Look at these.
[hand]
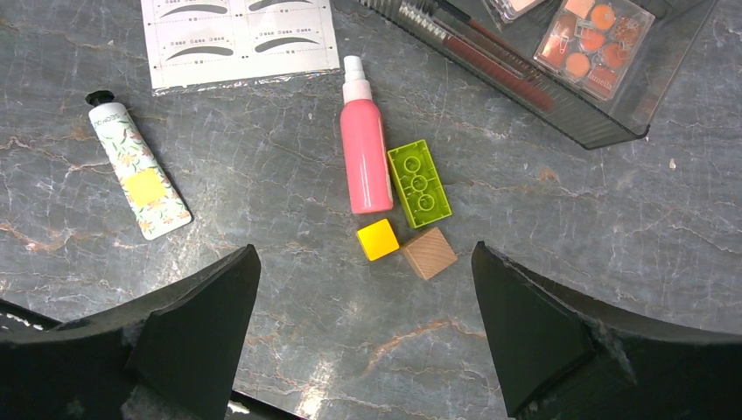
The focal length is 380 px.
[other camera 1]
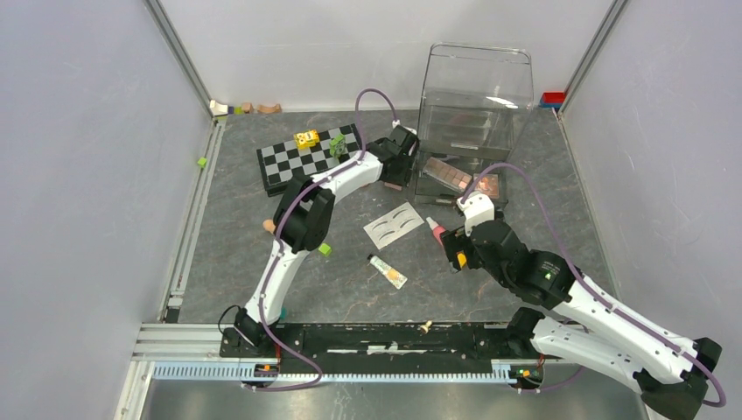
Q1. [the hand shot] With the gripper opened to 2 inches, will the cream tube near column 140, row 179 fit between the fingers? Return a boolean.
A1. True

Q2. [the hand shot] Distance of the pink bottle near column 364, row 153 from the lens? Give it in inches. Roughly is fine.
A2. Around 11 inches.

